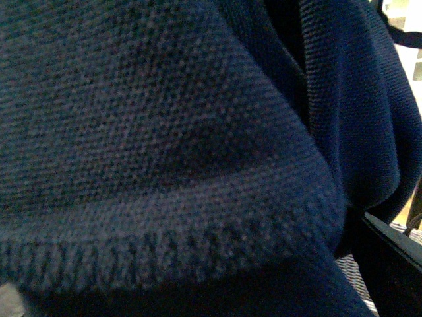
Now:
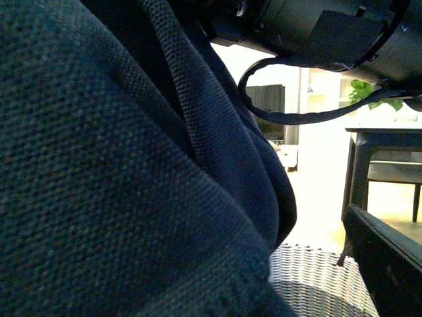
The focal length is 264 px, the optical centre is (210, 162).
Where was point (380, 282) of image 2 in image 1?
on the gripper
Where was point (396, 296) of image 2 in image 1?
on the gripper
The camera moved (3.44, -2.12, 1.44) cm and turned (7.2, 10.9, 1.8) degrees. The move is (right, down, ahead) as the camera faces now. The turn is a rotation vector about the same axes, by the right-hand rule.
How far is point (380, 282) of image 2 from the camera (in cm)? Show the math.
Match in image 1: it moves with the camera, so can't triangulate
Depth ≈ 8.0 cm
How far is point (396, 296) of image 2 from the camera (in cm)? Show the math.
Match in image 1: it moves with the camera, so can't triangulate
Depth ≈ 7.4 cm
